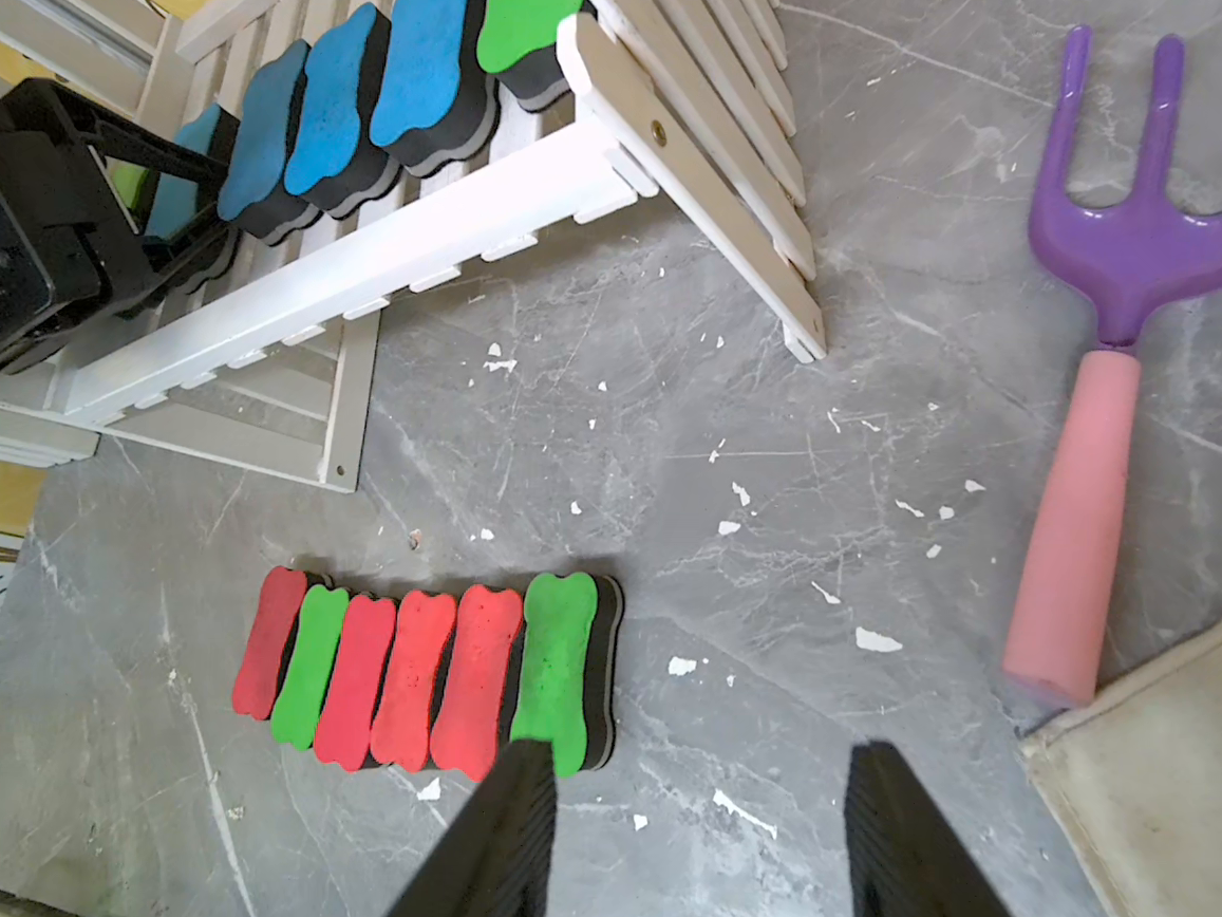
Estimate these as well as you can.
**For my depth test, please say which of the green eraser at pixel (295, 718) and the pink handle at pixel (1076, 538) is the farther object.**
That's the green eraser.

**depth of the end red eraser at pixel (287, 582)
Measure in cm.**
38.1 centimetres or so.

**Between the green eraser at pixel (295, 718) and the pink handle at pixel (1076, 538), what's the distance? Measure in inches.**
I'd say 13.9 inches.

